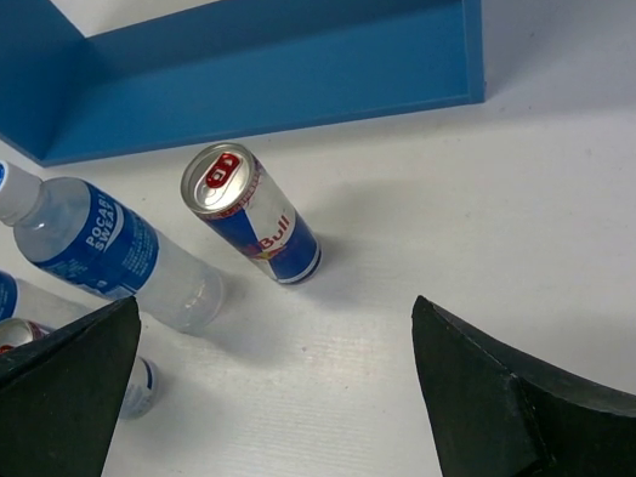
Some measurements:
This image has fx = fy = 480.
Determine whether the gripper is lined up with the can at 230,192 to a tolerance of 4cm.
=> No.
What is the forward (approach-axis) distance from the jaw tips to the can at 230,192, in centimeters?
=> Around 13.1cm.
